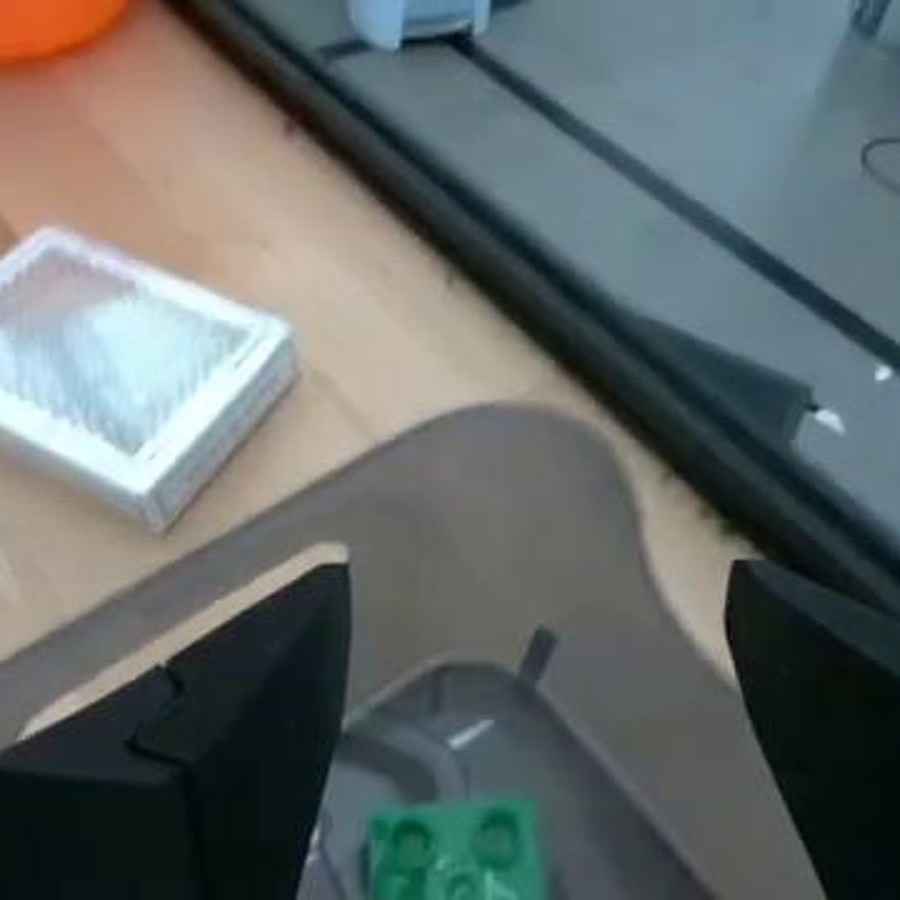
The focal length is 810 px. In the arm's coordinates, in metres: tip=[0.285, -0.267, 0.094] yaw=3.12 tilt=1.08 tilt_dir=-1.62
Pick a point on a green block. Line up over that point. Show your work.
Green block: pixel (453, 848)
Where the gripper would land: (483, 801)
Error right in the picture ≈ -0.008 m
Error up in the picture ≈ -0.014 m
Picture right, in the arm's axes = (cos(yaw), sin(yaw)) = (cos(3.12), sin(3.12)) = (-1.000, 0.022)
Picture up, in the arm's axes = (-sin(yaw), cos(yaw)) = (-0.022, -1.000)
Move = error right × picture right + error up × picture up = -0.008 × (-1.000, 0.022) + (-0.014) × (-0.022, -1.000) = (0.008, 0.014) m
New position = tip + move = (0.285, -0.267) + (0.008, 0.014) = (0.293, -0.253) m
Distance to move = √(0.008² + 0.014²) = 0.016 m
Lined up before the move (within 0.02 m)? 0.016 < 0.02, so yes
